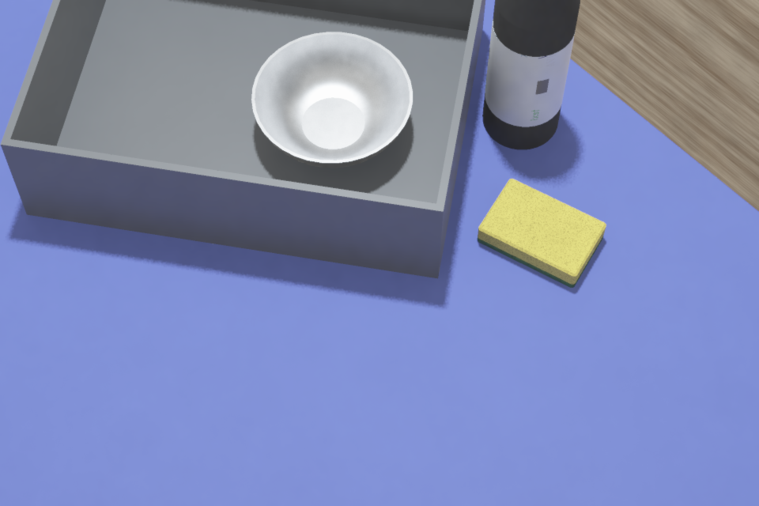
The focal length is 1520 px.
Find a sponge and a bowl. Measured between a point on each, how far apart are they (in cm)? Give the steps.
Sponge: pixel (541, 232), depth ≈ 142.5 cm
Bowl: pixel (332, 99), depth ≈ 152.3 cm
Offset in the image plane ≈ 24.0 cm
Depth offset = 152.3 − 142.5 = 9.8 cm
Distance = √(offset in the image plane² + depth offset²) = √(24.0² + 9.8²) = 25.9 cm
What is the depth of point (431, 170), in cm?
148.6
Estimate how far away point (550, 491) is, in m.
1.323
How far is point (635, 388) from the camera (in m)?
1.372
